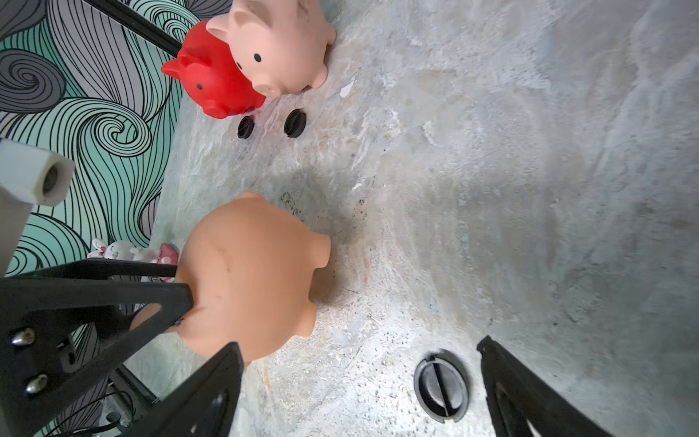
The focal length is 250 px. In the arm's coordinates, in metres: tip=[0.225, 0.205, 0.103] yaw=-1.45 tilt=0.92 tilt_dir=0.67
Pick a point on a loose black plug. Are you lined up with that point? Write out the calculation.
Loose black plug: pixel (440, 384)
Spot straight below the gripper: (438, 328)
Error right in the picture ≈ -0.001 m
Error up in the picture ≈ -0.033 m
Picture right, in the arm's axes = (cos(yaw), sin(yaw)) = (cos(-1.45), sin(-1.45)) = (0.121, -0.993)
Picture up, in the arm's axes = (-sin(yaw), cos(yaw)) = (0.993, 0.121)
Move = error right · picture right + error up · picture up = -0.001 · (0.121, -0.993) + (-0.033) · (0.993, 0.121) = (-0.033, -0.003) m
Goal = tip + move = (0.225, 0.205) + (-0.033, -0.003) = (0.192, 0.202) m
Distance to move = √((-0.033)² + (-0.003)²) = 0.033 m
Lined up (within 0.02 m)? 0.033 ≥ 0.02, so no
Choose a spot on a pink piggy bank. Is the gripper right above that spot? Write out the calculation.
Pink piggy bank: pixel (276, 49)
Spot straight below the gripper: (438, 328)
Error right in the picture ≈ -0.118 m
Error up in the picture ≈ 0.240 m
Picture right, in the arm's axes = (cos(yaw), sin(yaw)) = (cos(-1.45), sin(-1.45)) = (0.121, -0.993)
Picture up, in the arm's axes = (-sin(yaw), cos(yaw)) = (0.993, 0.121)
Move = error right · picture right + error up · picture up = -0.118 · (0.121, -0.993) + 0.240 · (0.993, 0.121) = (0.224, 0.146) m
Goal = tip + move = (0.225, 0.205) + (0.224, 0.146) = (0.449, 0.351) m
Distance to move = √(0.224² + 0.146²) = 0.267 m
Lined up (within 0.02 m)? 0.267 ≥ 0.02, so no
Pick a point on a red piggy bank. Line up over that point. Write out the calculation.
Red piggy bank: pixel (215, 79)
Spot straight below the gripper: (438, 328)
Error right in the picture ≈ -0.238 m
Error up in the picture ≈ 0.267 m
Picture right, in the arm's axes = (cos(yaw), sin(yaw)) = (cos(-1.45), sin(-1.45)) = (0.121, -0.993)
Picture up, in the arm's axes = (-sin(yaw), cos(yaw)) = (0.993, 0.121)
Move = error right · picture right + error up · picture up = -0.238 · (0.121, -0.993) + 0.267 · (0.993, 0.121) = (0.236, 0.269) m
Goal = tip + move = (0.225, 0.205) + (0.236, 0.269) = (0.461, 0.474) m
Distance to move = √(0.236² + 0.269²) = 0.358 m
Lined up already (within 0.02 m)? 0.358 ≥ 0.02, so no
